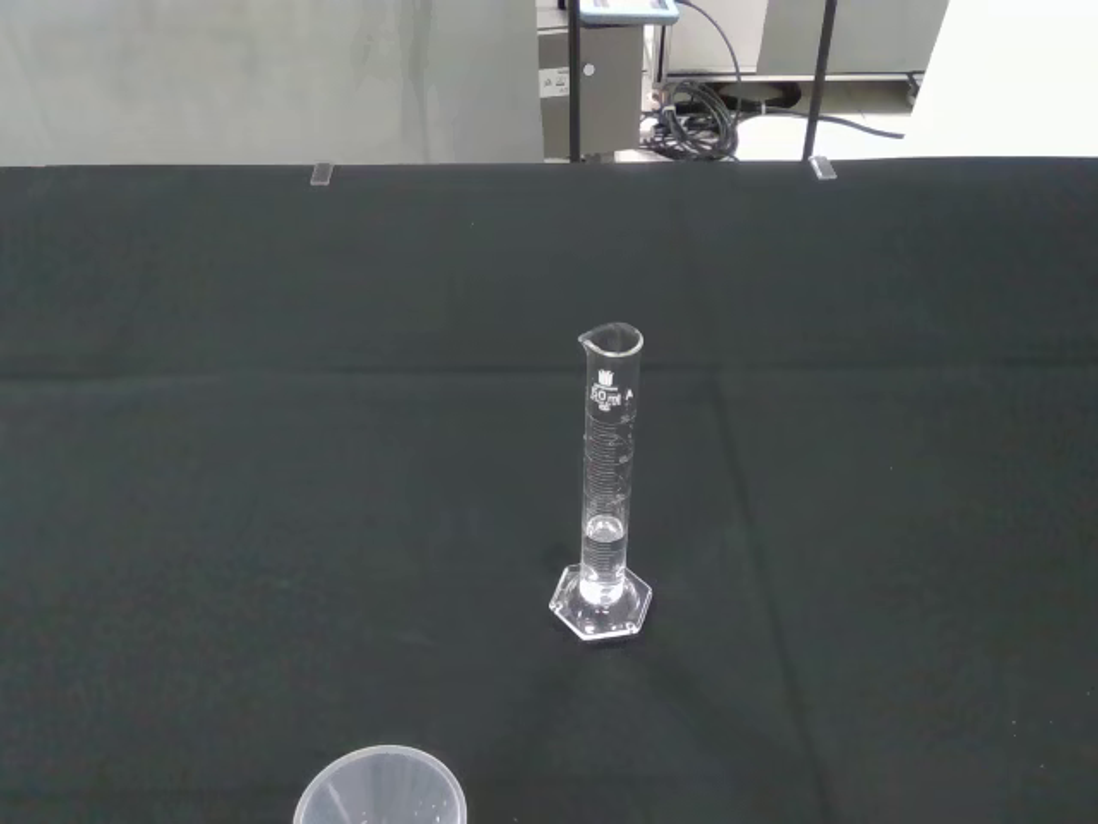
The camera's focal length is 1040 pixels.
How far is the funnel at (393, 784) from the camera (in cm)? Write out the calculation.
Real size ≈ 6.5 cm
Edge pixels: (309, 784), (458, 784)
Size in pixels = 458 - 309 = 149 px
Distance from the camera = focal length × real size / size in pixels = 1040 × 6.5 / 149 = 45.4 cm
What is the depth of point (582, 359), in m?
0.811
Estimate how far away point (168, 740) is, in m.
0.558
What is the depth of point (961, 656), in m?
0.604
